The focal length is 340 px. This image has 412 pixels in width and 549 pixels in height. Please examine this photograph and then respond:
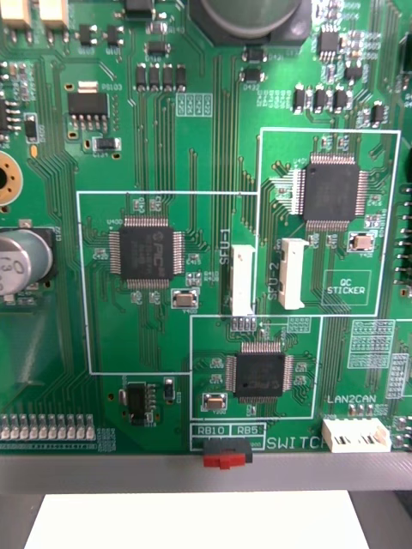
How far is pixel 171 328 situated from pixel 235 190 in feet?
0.095

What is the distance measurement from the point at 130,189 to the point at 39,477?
6.6 cm

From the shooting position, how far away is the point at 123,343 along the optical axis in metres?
0.067

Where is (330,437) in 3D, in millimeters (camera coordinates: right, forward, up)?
(27, 69, -34)

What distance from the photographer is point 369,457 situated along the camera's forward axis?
0.246ft

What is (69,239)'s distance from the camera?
62 millimetres

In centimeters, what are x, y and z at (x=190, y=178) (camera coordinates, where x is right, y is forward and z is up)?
(-0.2, 6.0, 1.7)

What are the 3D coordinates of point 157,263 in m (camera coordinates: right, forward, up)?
(-0.008, 0.063, 0.002)

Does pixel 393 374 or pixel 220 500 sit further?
pixel 220 500

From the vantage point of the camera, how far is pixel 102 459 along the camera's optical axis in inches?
2.89

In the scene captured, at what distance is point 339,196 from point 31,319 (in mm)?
63

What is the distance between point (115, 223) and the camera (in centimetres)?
6.2

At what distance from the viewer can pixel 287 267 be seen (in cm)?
6.1

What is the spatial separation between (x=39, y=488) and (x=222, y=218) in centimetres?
7.2

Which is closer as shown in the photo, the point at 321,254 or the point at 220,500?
the point at 321,254

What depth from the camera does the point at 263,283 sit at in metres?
0.065

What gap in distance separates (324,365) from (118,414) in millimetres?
44

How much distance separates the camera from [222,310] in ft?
0.216

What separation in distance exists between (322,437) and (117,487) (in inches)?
1.86

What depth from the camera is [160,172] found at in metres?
0.060

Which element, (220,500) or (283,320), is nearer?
(283,320)
